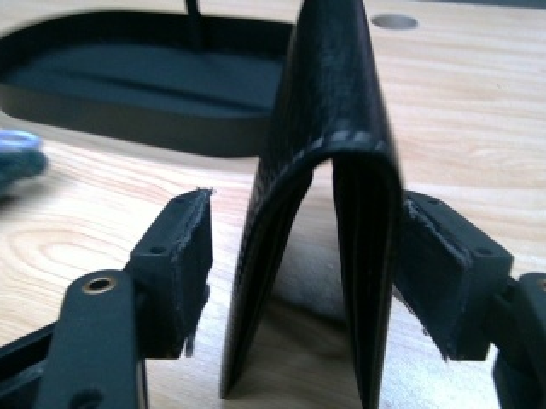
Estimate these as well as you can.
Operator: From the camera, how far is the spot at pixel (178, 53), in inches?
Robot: 13.5
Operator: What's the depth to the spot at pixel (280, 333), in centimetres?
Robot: 14.8
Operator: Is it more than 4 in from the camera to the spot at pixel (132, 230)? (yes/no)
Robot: Yes
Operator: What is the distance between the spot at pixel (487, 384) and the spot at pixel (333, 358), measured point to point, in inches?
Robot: 2.1
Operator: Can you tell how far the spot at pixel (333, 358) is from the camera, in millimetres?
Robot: 140
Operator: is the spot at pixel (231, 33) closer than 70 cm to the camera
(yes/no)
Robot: Yes
